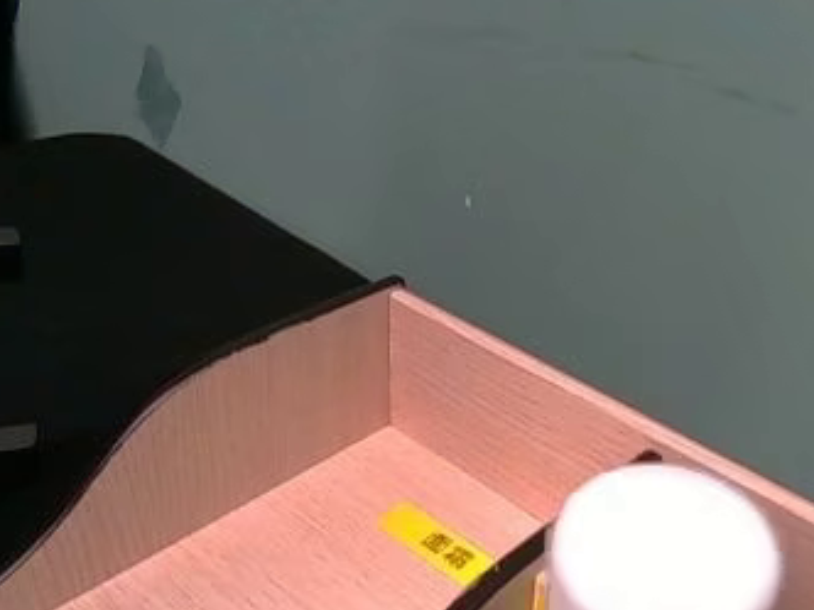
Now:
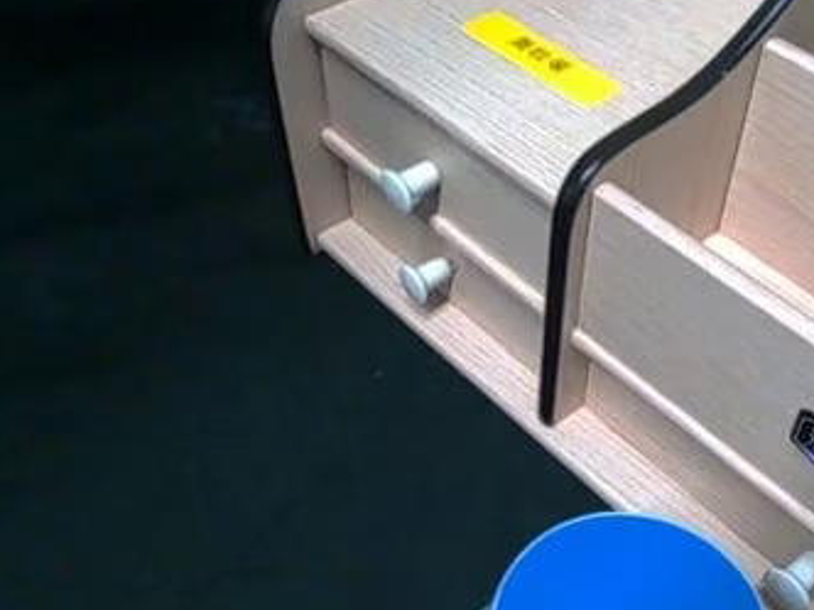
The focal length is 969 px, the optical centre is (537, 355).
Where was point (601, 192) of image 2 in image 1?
out of view
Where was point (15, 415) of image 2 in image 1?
out of view
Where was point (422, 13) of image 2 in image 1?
out of view
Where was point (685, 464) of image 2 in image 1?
out of view
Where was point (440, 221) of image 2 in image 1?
out of view
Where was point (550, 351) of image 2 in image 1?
out of view
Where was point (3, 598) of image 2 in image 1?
out of view
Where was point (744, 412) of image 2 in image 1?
out of view
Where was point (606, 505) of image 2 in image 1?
out of view
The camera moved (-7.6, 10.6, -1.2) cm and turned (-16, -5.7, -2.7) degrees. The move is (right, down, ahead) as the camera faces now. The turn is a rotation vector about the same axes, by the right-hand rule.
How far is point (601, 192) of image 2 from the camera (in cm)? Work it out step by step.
Same point in image 1: out of view, so can't triangulate
Depth ≈ 21.2 cm
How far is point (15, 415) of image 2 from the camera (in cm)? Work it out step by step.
Same point in image 1: out of view, so can't triangulate
Depth ≈ 27.4 cm
